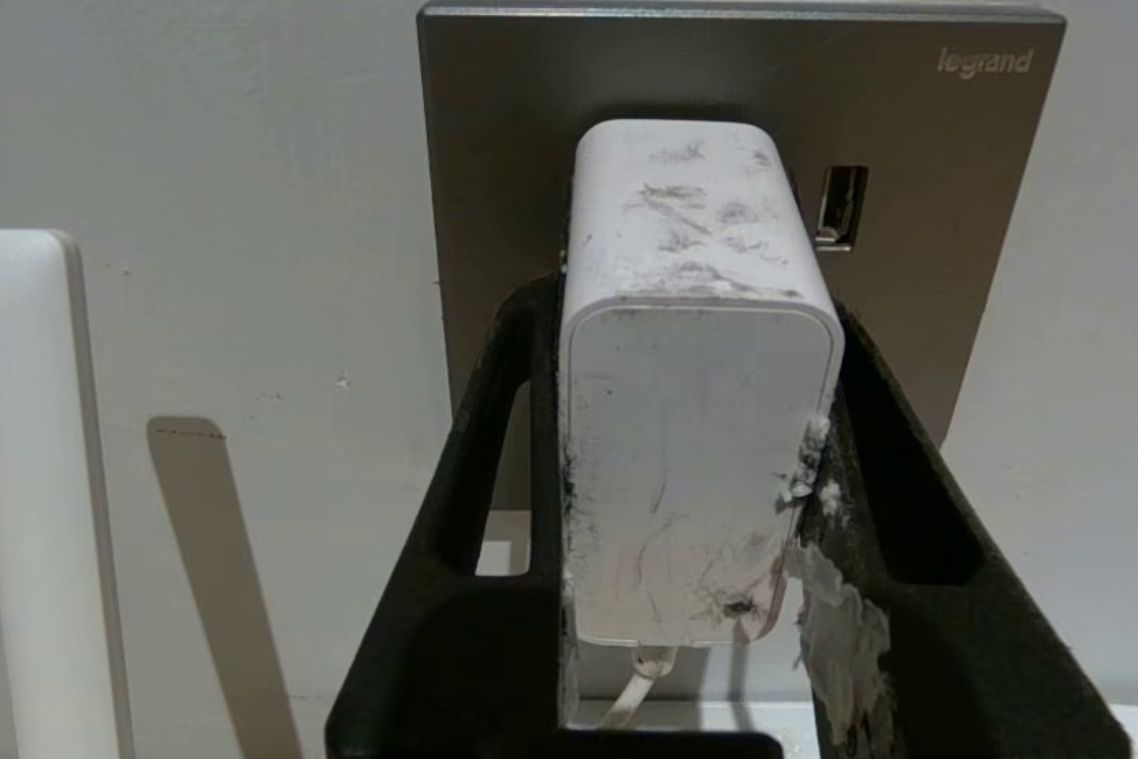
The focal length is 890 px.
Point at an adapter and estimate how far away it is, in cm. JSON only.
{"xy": [691, 393], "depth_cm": 9.8}
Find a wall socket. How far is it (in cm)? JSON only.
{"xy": [744, 66], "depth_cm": 12.5}
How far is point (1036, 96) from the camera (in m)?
0.127
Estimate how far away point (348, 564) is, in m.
0.188
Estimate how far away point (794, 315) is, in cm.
9.2
